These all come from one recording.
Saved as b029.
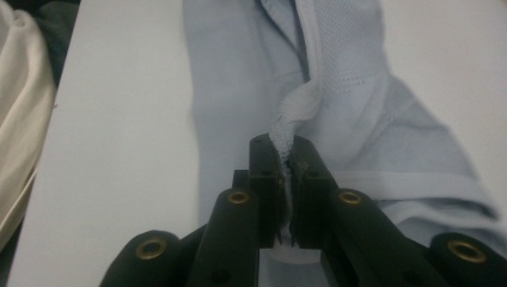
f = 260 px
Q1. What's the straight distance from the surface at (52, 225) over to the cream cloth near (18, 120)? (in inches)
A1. 3.5 inches

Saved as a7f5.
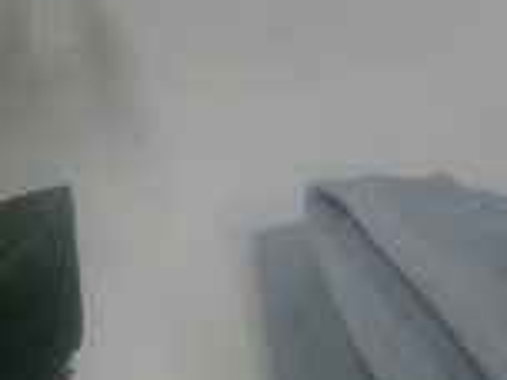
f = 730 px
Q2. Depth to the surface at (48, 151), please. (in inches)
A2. 13.0 inches

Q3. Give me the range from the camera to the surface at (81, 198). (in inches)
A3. 12.5 inches

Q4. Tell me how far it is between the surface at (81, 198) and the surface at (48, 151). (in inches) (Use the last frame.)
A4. 1.2 inches

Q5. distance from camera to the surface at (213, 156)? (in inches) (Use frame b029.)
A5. 7.1 inches

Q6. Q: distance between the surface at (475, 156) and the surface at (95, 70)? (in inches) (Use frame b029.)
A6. 12.4 inches

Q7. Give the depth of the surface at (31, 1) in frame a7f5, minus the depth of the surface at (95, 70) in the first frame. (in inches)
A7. 7.8 inches

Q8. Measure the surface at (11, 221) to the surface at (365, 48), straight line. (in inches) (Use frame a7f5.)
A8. 13.3 inches

